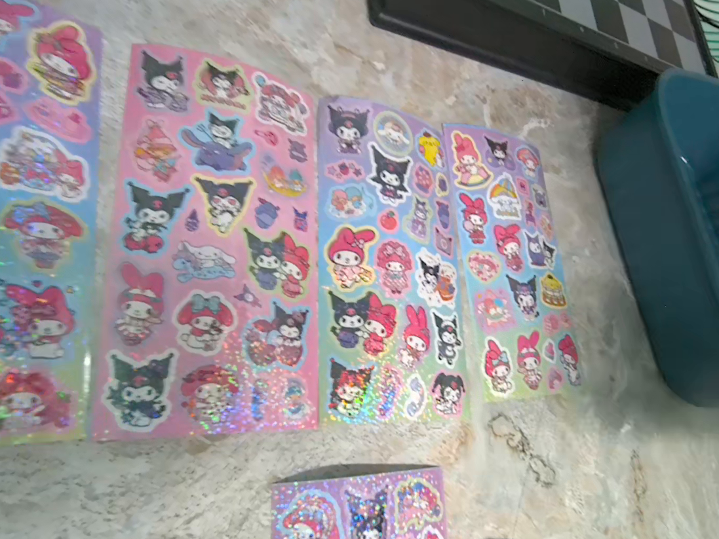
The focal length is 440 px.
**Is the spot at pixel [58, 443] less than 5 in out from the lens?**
No

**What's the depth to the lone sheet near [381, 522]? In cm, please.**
Around 19.8 cm

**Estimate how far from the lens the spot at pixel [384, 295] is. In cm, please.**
Around 23.6 cm

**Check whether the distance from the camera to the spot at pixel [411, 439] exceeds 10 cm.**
Yes

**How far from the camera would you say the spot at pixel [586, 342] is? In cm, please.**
Around 29.0 cm

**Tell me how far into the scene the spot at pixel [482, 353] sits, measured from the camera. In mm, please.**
Around 250 mm

